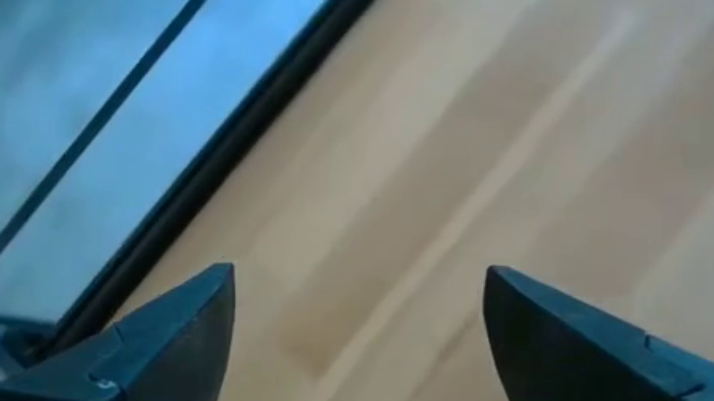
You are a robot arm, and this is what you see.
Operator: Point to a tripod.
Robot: not visible
Operator: Is the separation between the black frame rail seen at (x=253, y=121) and the tool tip below 38 centimeters? (yes/no)
Robot: yes
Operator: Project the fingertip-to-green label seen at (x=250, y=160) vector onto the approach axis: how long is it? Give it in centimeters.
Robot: not visible
